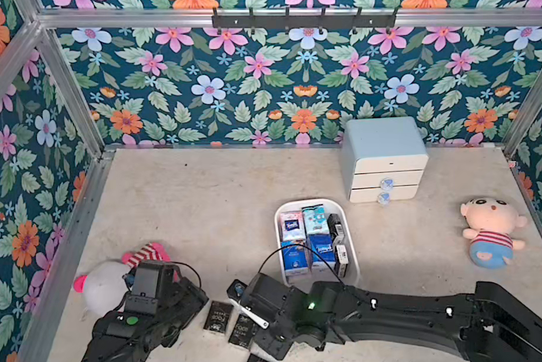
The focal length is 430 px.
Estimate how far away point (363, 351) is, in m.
0.874
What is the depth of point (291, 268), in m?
0.921
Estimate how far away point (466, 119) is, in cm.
120.1
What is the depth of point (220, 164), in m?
1.194
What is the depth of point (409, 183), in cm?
105.2
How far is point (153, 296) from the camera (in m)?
0.656
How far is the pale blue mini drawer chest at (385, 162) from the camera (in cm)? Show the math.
Actual size ~ 21.0 cm
Edge pixels: (383, 119), (387, 204)
Size in pixels = sqrt((387 - 383)**2 + (204 - 119)**2) = 85 px
Depth = focal length * actual size / size in pixels = 430 * 21.0 / 85 = 106.2 cm
